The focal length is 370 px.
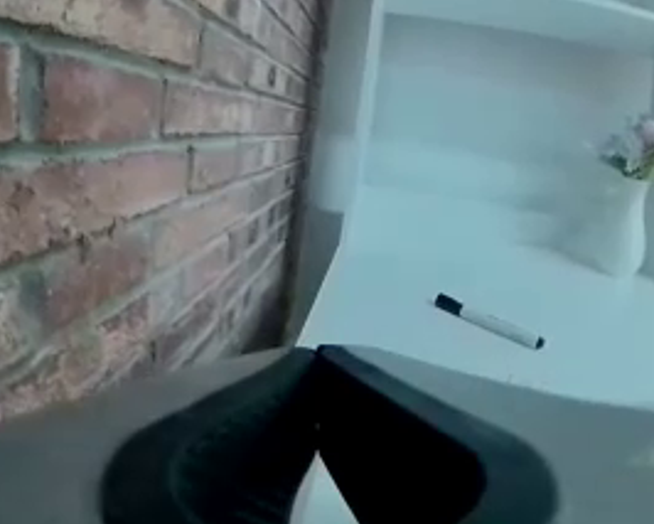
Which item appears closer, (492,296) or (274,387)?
(274,387)

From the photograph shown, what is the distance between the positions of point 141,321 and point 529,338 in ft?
1.328

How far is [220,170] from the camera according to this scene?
399 mm

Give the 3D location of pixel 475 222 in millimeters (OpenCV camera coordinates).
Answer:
(354, -84, 852)

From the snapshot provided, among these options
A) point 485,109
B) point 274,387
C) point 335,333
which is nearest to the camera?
point 274,387

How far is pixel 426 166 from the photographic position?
893 mm

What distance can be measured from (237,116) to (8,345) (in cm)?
33.4

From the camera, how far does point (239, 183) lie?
46.6cm

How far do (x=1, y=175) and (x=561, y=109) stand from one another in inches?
40.95

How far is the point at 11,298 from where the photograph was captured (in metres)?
0.164

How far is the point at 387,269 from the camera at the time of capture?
609 mm

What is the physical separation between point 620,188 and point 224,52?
0.782m

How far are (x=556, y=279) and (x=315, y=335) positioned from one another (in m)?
0.495

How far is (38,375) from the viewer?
0.193 m

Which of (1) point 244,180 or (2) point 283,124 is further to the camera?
(2) point 283,124

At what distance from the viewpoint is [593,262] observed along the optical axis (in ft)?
2.359

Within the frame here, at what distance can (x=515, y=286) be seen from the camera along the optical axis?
592mm

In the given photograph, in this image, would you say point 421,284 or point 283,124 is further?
point 283,124

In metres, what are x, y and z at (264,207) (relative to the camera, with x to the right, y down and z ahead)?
(-0.104, -0.087, 0.604)

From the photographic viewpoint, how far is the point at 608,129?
77.9 centimetres

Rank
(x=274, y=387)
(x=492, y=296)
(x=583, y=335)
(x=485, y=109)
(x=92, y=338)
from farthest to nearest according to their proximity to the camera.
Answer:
1. (x=485, y=109)
2. (x=492, y=296)
3. (x=583, y=335)
4. (x=92, y=338)
5. (x=274, y=387)

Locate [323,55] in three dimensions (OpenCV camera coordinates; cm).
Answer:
(-0.7, -49.8, 80.5)

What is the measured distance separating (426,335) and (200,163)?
308 millimetres
